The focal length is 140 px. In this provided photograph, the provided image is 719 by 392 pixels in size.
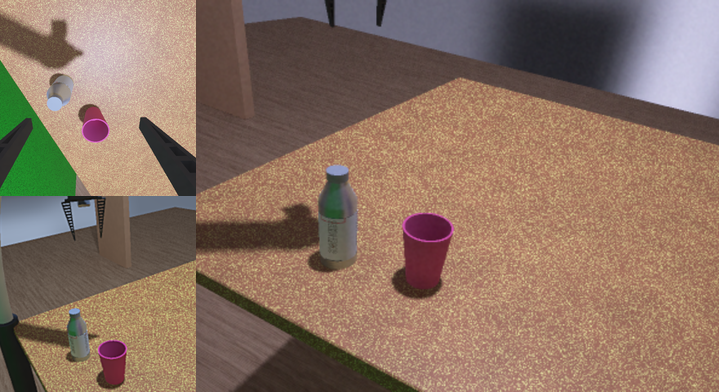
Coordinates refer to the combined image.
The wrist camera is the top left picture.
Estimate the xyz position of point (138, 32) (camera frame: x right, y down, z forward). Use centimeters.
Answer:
(10.6, -17.5, 37.6)

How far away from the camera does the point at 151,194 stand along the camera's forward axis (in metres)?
0.609

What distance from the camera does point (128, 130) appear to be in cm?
48.6

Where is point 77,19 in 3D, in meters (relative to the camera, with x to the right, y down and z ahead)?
(-0.055, -0.204, 0.347)

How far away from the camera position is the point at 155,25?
37.4cm

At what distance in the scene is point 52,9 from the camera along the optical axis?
33.1 centimetres

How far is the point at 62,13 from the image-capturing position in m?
0.337

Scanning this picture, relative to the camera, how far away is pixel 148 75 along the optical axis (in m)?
0.423

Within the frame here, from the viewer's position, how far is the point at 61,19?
1.123 feet

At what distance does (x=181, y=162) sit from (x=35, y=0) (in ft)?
1.376

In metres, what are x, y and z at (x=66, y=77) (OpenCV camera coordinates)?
(-0.087, -0.057, 0.368)

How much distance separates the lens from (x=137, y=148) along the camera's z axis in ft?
1.696

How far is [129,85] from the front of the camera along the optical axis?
42.7 cm

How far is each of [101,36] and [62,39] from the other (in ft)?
0.347
